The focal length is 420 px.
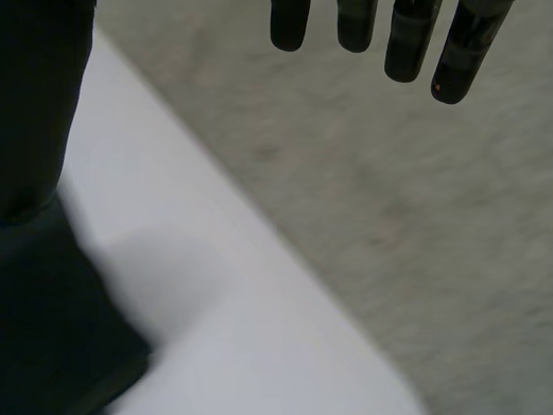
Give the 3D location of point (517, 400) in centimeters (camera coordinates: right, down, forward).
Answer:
(35.2, 28.2, 61.5)

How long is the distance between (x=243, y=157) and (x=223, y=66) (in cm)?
13.7

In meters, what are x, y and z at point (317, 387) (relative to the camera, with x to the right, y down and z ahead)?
(0.043, 0.187, 0.437)

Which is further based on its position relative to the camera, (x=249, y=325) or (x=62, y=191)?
(x=249, y=325)

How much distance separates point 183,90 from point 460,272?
484 mm

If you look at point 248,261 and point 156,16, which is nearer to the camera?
point 248,261

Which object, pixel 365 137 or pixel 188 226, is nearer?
pixel 188 226

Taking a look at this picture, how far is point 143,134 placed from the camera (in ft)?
1.692

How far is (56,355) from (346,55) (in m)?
0.486

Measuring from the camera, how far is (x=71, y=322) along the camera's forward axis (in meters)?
0.264

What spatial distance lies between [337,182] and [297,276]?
146 millimetres

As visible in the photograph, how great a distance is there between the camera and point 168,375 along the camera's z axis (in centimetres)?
29.5

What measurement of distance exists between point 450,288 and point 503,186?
0.160 m

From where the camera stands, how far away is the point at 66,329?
258 millimetres

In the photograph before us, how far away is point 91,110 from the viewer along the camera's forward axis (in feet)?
1.496

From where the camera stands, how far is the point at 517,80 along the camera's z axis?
52.1 cm

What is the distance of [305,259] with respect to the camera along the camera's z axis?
2.107ft

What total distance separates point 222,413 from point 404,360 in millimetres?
413

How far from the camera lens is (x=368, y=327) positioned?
2.109ft

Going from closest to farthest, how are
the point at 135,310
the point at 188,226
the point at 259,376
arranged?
the point at 135,310
the point at 259,376
the point at 188,226

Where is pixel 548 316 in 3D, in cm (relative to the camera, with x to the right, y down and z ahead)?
(37.5, 15.1, 57.8)

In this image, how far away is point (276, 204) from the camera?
0.634 meters

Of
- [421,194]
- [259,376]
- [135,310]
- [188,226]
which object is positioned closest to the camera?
[135,310]
